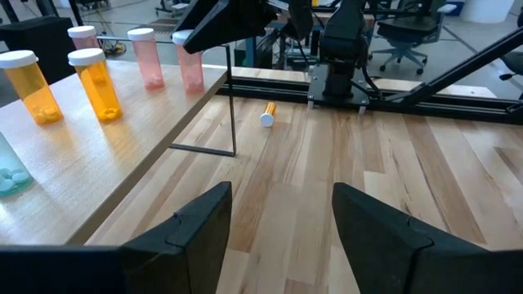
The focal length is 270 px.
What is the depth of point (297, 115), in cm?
54.3
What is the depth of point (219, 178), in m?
0.397
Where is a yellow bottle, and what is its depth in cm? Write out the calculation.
Location: (86, 58)
Opposite edges: (83, 49), (106, 120)
Size in pixels = √((106 - 83)² + (120 - 49)²) = 75 px
Physical size ≈ 6.4 cm
Distance from the camera = focal length × physical size / size in pixels = 270 × 6.4 / 75 = 23.0 cm
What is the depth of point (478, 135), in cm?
47.8
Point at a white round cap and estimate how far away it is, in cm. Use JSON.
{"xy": [86, 31], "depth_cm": 29.0}
